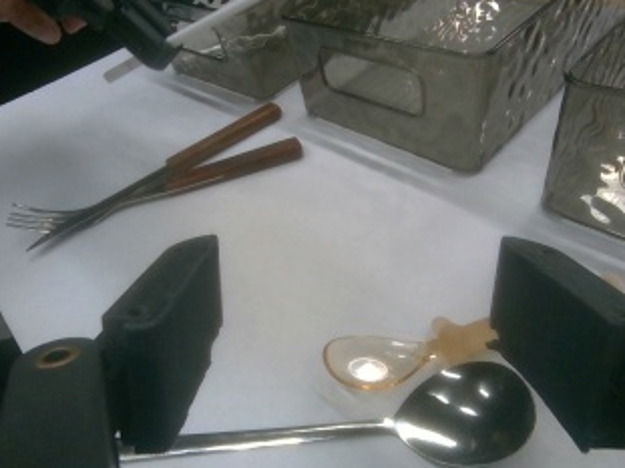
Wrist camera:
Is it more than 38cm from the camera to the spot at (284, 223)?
no
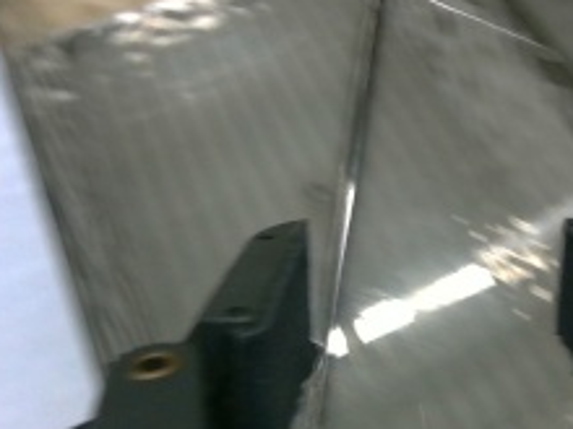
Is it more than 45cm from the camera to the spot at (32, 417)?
no
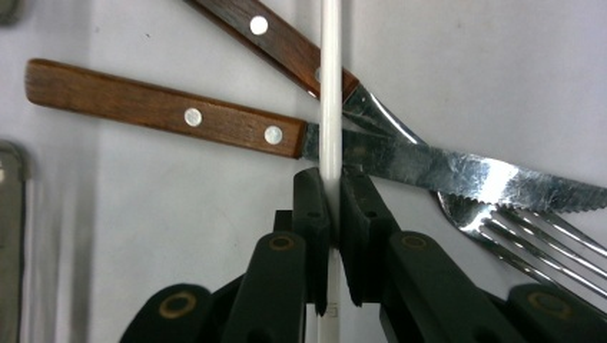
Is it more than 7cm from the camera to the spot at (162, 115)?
yes
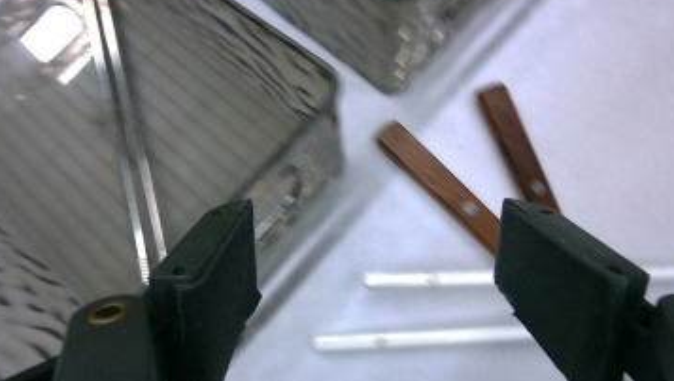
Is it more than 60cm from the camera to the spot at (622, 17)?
no
